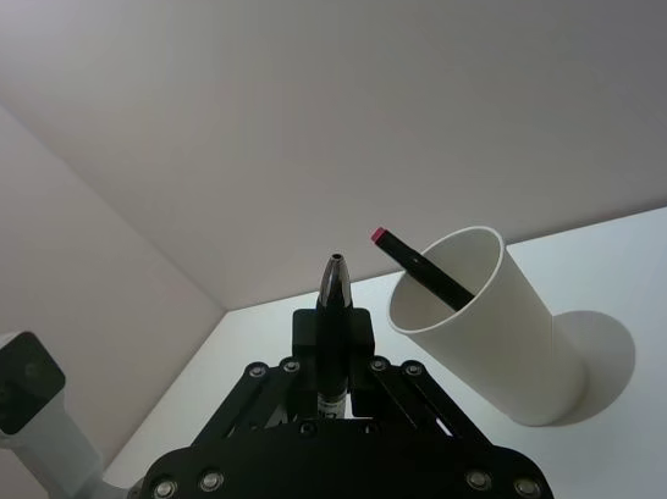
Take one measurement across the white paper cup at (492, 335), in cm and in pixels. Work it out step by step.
True size ≈ 6.9 cm
Opposite edges: (457, 375), (533, 291)
Apparent size = sqrt((533 - 457)^2 + (375 - 291)^2) = 113 px
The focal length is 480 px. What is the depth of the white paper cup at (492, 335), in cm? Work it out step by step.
Depth = focal length * true size / apparent size = 480 * 6.9 / 113 = 29.3 cm
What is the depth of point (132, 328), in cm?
94.1
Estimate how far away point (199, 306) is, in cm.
103.6
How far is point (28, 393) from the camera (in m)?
0.253
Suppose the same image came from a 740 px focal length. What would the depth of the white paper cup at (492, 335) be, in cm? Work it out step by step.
Depth = focal length * true size / apparent size = 740 * 6.9 / 113 = 45.2 cm
